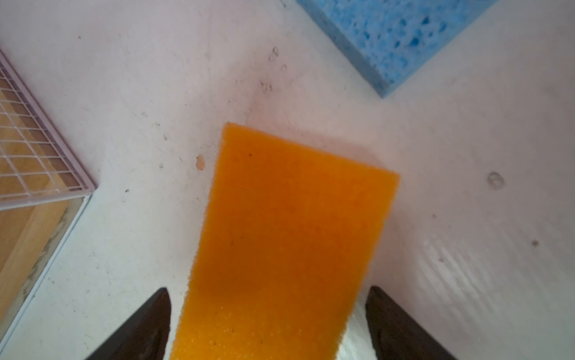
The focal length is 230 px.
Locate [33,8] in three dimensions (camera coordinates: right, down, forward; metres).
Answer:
(-0.181, -0.115, 0.139)

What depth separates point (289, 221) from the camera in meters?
0.088

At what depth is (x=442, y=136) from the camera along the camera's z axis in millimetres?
94

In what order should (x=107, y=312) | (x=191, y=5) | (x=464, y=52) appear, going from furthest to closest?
(x=107, y=312), (x=191, y=5), (x=464, y=52)

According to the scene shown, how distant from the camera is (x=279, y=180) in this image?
8.6cm

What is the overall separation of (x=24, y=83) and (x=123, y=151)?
0.108 metres

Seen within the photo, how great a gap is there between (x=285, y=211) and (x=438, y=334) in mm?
78

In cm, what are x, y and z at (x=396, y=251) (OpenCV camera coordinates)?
(4.5, 2.8, 10.1)

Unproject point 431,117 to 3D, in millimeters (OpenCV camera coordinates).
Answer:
(56, -23, 94)

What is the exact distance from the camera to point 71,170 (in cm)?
13.3

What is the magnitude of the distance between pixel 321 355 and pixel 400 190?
6.9cm

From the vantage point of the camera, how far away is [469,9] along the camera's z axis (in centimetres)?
7.5

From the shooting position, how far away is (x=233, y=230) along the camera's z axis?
90mm

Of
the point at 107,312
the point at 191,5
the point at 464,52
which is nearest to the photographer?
the point at 464,52

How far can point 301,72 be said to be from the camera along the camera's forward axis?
4.07 inches

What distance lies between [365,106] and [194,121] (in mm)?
86

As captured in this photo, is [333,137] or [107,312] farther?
[107,312]

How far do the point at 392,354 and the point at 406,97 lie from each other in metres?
0.090

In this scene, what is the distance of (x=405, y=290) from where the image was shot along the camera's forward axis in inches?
4.00

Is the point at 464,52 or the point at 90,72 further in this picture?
the point at 90,72

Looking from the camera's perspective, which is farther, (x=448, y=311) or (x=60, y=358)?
(x=60, y=358)

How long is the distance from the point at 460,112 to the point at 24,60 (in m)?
0.271

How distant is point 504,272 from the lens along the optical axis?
94 millimetres
